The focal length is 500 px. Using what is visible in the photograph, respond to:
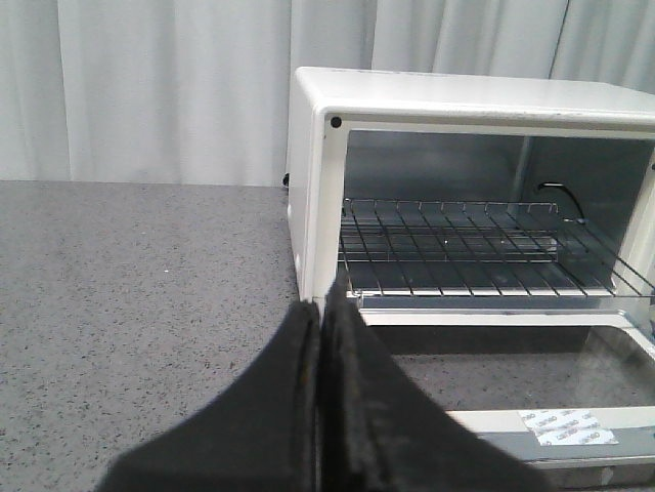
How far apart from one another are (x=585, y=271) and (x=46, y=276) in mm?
541

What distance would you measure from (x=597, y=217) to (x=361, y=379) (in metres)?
0.505

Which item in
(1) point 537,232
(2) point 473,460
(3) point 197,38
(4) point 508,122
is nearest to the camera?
(2) point 473,460

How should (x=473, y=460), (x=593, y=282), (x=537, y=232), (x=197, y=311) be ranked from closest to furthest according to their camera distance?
(x=473, y=460), (x=197, y=311), (x=593, y=282), (x=537, y=232)

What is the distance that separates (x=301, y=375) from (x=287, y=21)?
68.3 cm

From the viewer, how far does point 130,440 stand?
32.6cm

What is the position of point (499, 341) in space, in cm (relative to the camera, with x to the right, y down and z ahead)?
(15.3, 10.5, 44.9)

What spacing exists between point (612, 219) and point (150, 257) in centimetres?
47.2

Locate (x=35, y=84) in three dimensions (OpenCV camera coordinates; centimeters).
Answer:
(-39.8, -18.8, 68.7)

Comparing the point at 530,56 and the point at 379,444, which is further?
the point at 530,56

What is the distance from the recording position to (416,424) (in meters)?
0.068

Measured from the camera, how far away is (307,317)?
112 mm

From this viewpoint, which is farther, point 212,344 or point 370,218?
point 370,218

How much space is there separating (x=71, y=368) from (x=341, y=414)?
37.0 centimetres

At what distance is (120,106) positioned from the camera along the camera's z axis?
71.5 centimetres

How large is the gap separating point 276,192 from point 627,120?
1.626 feet

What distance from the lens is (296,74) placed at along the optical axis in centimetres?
51.8

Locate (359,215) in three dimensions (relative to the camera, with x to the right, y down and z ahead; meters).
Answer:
(0.038, -0.009, 0.612)

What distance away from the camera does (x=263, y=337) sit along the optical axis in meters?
0.432

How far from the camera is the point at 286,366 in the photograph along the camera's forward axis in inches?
3.40

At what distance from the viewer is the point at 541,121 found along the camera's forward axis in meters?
0.373

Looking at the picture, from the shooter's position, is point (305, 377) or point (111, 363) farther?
point (111, 363)

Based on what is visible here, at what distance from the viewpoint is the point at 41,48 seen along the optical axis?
2.196 ft
